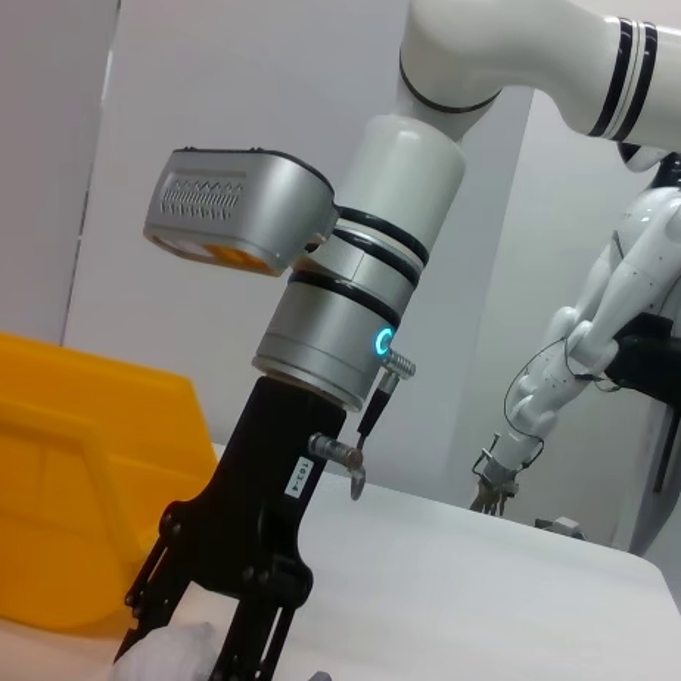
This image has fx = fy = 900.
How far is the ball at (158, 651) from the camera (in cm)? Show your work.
Actual size ≈ 3.8 cm
Opposite edges: (127, 651), (217, 651)
Size in pixels = 217 - 127 = 90 px
Depth = focal length · actual size / size in pixels = 900 · 3.8 / 90 = 38.0 cm
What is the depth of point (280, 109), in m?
0.854
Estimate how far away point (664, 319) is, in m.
1.939
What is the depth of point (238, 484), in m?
0.401
